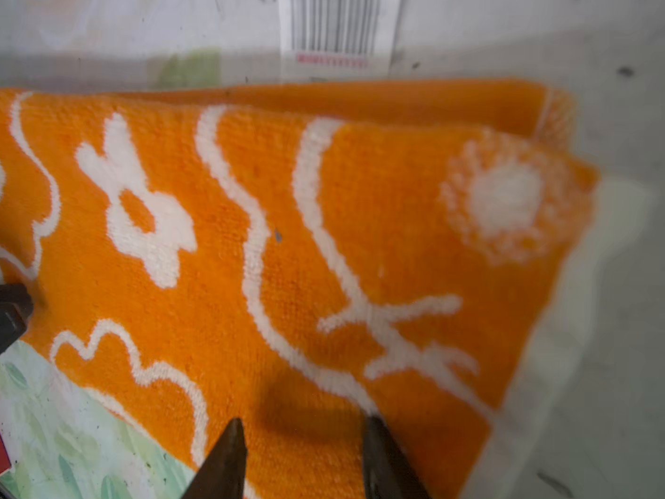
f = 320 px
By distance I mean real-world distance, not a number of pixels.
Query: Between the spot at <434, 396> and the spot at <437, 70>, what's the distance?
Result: about 7.4 cm
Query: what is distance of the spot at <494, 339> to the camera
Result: about 7.8 cm
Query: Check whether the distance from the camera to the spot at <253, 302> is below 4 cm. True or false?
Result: false
